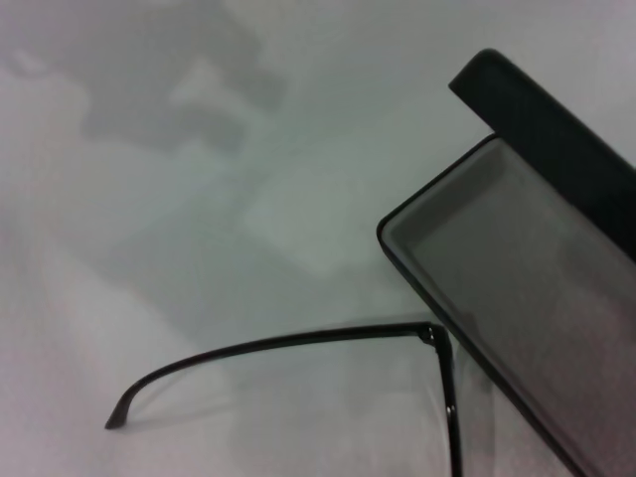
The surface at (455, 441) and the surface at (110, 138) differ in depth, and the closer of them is the surface at (455, 441).
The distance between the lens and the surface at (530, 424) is 8.1 inches.
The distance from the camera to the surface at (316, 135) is 10.1 inches.
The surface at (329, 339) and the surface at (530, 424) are 3.0 inches apart.
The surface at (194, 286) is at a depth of 9.7 inches.
